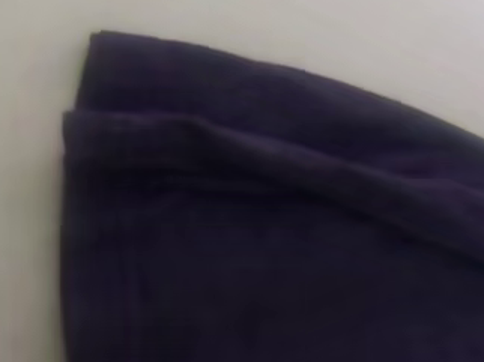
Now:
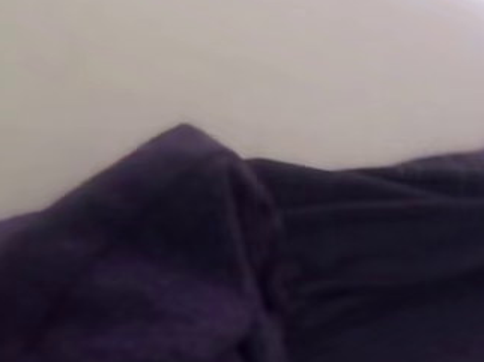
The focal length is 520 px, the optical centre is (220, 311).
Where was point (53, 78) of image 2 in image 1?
[134, 0]
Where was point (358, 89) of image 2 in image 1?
[445, 88]
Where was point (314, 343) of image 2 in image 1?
[362, 345]
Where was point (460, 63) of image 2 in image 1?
out of view
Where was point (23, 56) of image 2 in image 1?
out of view
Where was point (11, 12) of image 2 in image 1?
out of view
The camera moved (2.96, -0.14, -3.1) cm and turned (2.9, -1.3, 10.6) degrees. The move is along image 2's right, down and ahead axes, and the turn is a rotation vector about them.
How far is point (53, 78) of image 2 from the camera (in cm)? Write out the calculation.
In image 1: (134, 0)
Lens distortion: too large to triangulate
Depth ≈ 25.6 cm
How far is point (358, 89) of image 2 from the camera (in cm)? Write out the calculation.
In image 1: (445, 88)
Lens distortion: too large to triangulate
Depth ≈ 33.5 cm
